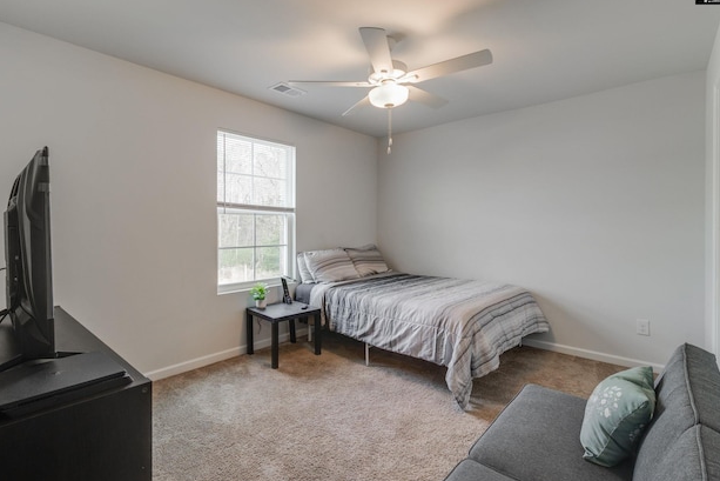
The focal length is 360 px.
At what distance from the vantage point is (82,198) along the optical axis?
249 centimetres

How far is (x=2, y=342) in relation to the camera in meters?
1.29

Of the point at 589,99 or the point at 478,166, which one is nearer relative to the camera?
the point at 589,99

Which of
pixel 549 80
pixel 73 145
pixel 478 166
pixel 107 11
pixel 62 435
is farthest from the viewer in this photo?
pixel 478 166

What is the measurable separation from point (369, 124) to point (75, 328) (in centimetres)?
347

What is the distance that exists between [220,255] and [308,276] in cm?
94

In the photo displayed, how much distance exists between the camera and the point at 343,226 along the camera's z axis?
14.7 feet

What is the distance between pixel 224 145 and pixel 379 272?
7.33 ft

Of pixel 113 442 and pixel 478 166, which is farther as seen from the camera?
pixel 478 166

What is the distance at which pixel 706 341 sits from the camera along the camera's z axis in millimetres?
2769

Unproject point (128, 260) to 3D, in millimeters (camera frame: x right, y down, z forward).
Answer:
(-1758, 152, 2707)

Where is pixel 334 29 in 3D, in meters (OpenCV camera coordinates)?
(-0.16, -1.31, 2.23)

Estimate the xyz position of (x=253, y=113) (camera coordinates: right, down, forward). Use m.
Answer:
(-1.04, -1.23, 3.47)

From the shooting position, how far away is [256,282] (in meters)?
3.62

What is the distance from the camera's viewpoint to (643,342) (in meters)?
3.18

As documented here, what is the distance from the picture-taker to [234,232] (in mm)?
3452

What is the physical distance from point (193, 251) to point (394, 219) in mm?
2595

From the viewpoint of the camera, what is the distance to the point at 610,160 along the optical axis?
10.7ft

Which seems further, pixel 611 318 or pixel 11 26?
pixel 611 318

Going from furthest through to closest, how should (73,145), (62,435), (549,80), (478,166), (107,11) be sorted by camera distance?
(478,166) → (549,80) → (73,145) → (107,11) → (62,435)

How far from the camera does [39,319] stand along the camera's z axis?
1065 millimetres

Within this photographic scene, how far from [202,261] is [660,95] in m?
4.14

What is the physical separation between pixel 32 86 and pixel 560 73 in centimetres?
379
